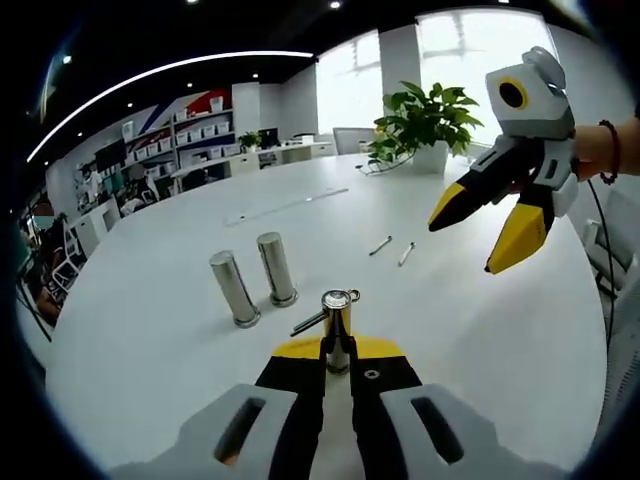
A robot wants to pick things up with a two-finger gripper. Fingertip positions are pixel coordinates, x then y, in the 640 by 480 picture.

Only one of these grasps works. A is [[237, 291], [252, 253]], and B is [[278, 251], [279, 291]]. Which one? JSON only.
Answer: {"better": "B", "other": "misses"}

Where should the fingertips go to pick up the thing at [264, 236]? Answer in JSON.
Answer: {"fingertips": [[256, 269], [297, 267]]}

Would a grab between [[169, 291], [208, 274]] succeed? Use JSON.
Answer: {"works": false, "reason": "misses"}

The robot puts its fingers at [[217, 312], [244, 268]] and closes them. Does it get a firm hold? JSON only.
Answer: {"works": true}

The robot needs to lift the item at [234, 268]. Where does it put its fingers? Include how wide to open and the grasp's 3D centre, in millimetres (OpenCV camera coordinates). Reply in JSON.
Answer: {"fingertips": [[210, 299], [257, 280]], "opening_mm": 42, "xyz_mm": [-77, 36, 150]}

